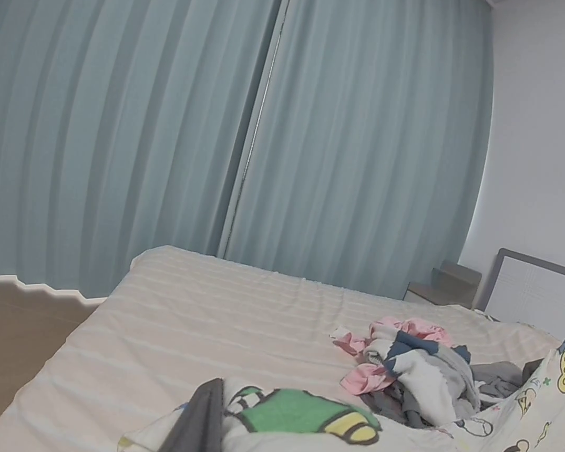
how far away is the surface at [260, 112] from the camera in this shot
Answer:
~125.1 centimetres.
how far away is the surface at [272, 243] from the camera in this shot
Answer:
~141.1 centimetres.
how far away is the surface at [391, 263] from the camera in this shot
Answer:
~169.0 centimetres.
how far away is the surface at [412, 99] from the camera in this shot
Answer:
~155.9 centimetres.
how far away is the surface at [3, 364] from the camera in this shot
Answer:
~53.8 centimetres.
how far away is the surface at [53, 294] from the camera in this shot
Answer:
~107.8 centimetres.
